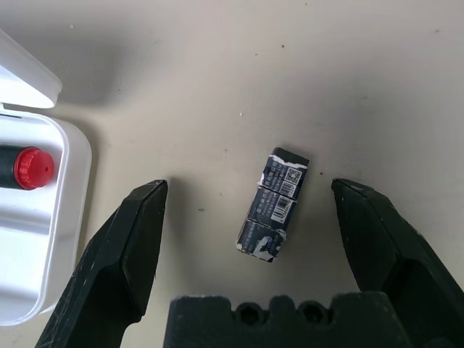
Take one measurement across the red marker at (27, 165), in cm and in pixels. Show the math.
Physical span ≈ 1.8 cm
Edges: (27, 147), (27, 189)
Span in pixels = 189 - 147 = 42 px
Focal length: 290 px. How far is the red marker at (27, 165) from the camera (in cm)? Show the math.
Distance from the camera = focal length · physical span / span in pixels = 290 · 1.8 / 42 = 12.4 cm
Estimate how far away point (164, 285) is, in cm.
12.4
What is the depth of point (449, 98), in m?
0.119
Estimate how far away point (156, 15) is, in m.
0.134
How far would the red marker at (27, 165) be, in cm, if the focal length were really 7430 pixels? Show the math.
Distance from the camera = focal length · physical span / span in pixels = 7430 · 1.8 / 42 = 318.4 cm
